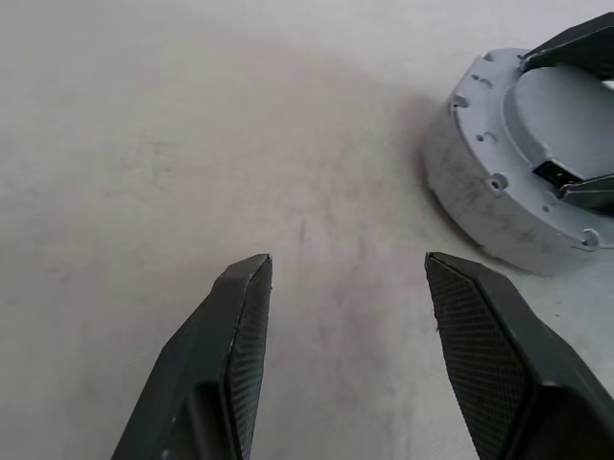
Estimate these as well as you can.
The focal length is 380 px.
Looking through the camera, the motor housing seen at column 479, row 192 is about 0.126 metres away.
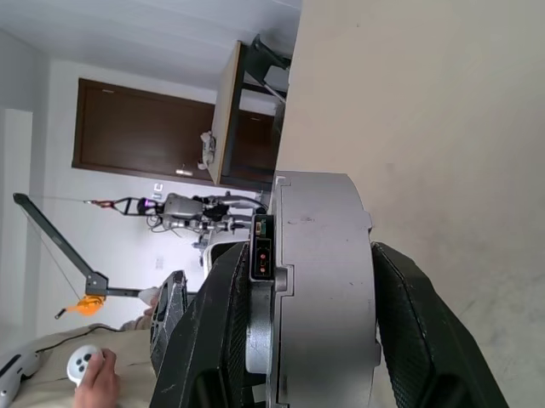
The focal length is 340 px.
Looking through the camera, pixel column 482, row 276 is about 0.181 metres away.
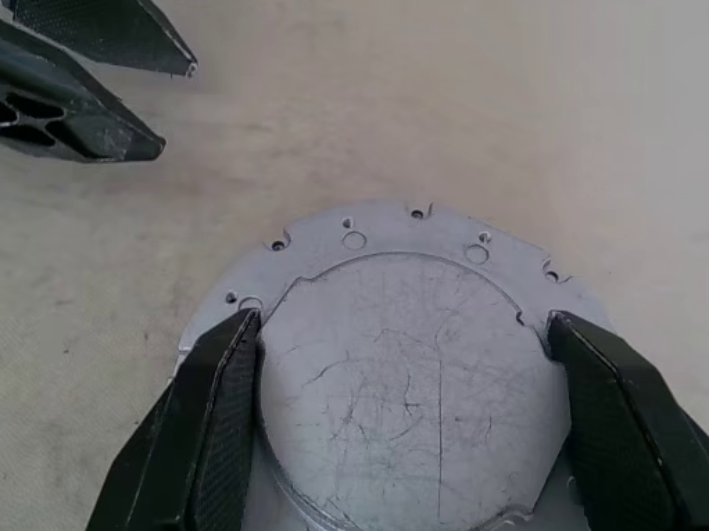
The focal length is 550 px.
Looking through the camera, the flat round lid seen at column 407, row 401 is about 0.094 metres away.
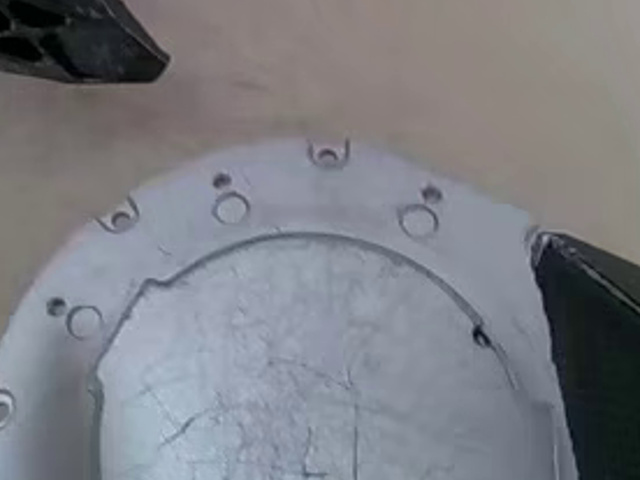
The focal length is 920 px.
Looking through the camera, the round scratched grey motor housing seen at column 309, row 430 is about 0.121 metres away.
